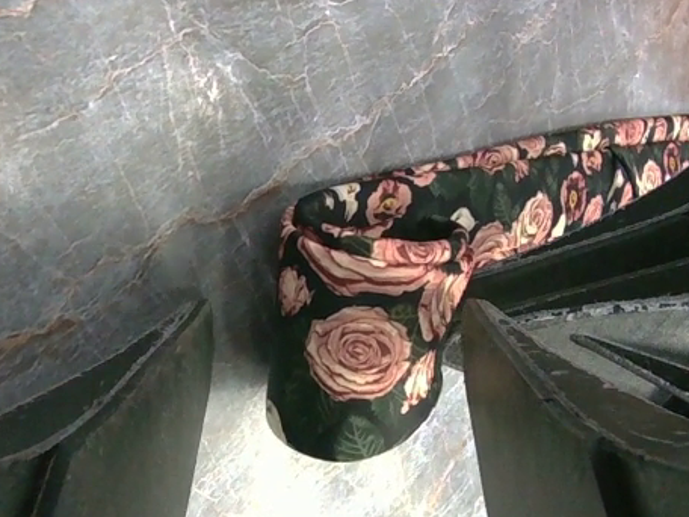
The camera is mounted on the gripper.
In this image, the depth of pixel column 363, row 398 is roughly 5.7 in.
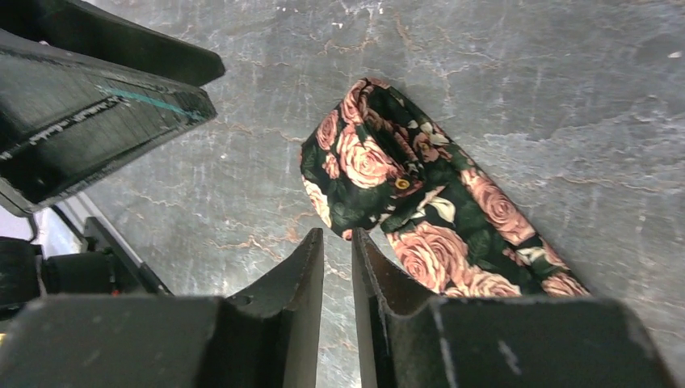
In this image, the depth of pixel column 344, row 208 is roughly 7.0 in.
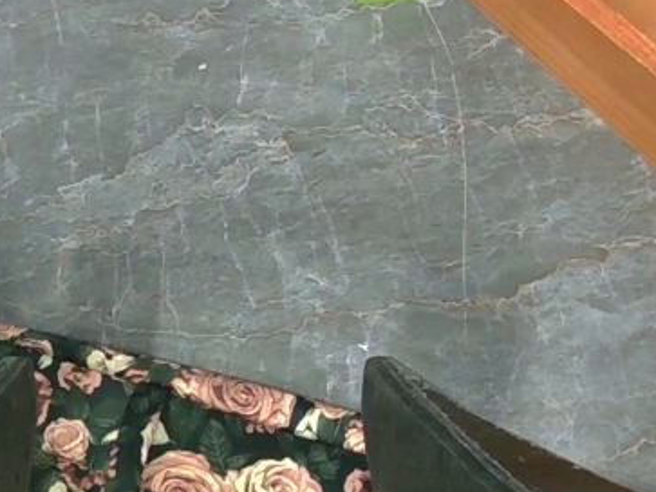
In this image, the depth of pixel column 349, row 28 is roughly 12.0 in.
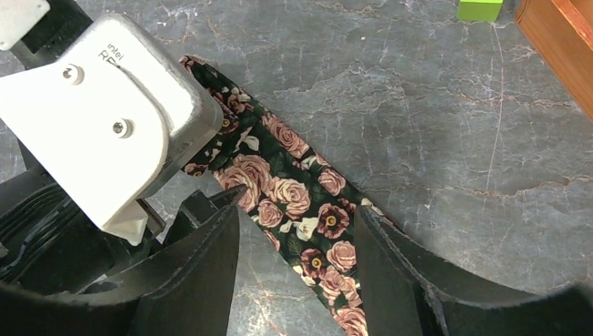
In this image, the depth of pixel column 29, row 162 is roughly 6.9 in.
